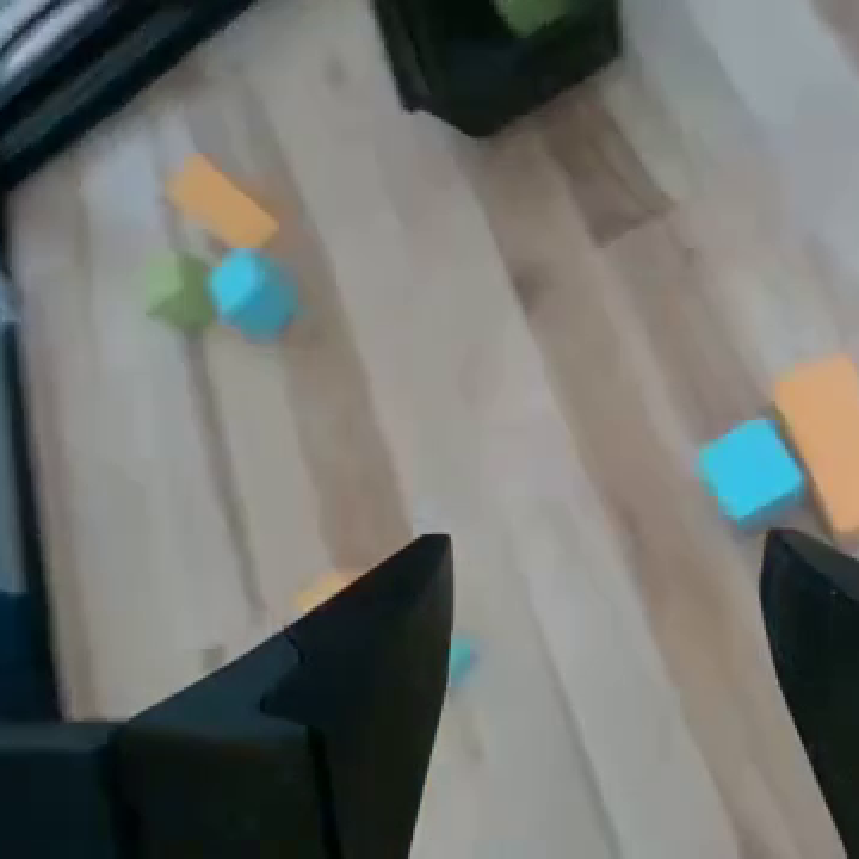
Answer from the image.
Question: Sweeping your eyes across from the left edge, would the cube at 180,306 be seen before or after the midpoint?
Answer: before

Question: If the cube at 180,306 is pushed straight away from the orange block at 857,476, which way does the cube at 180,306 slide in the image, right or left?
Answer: left

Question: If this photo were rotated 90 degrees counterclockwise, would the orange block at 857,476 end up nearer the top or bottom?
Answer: top

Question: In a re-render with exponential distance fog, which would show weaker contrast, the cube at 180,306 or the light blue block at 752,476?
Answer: the cube

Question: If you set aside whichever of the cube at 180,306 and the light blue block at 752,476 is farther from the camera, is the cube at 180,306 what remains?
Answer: no

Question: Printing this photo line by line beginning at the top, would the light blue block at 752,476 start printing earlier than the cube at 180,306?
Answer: no

